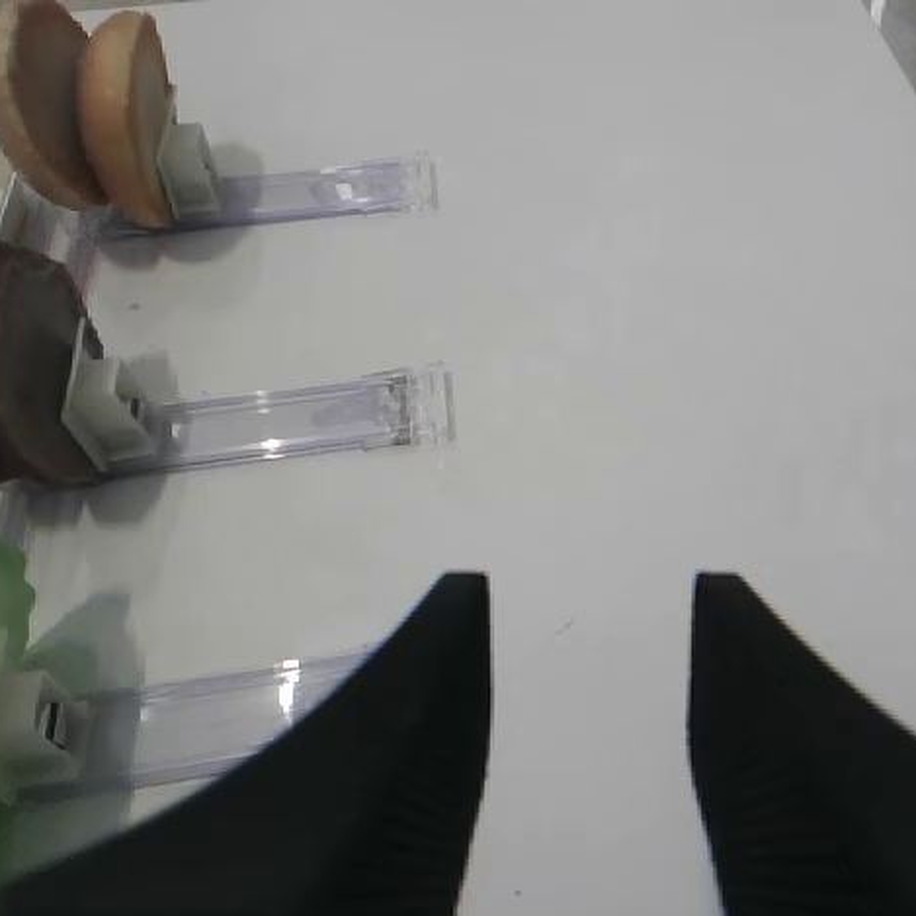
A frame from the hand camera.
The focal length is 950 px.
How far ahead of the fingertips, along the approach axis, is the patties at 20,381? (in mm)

209 mm.

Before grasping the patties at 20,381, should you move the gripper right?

No

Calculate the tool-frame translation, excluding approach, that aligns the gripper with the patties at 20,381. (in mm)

193 mm left / 35 mm down.

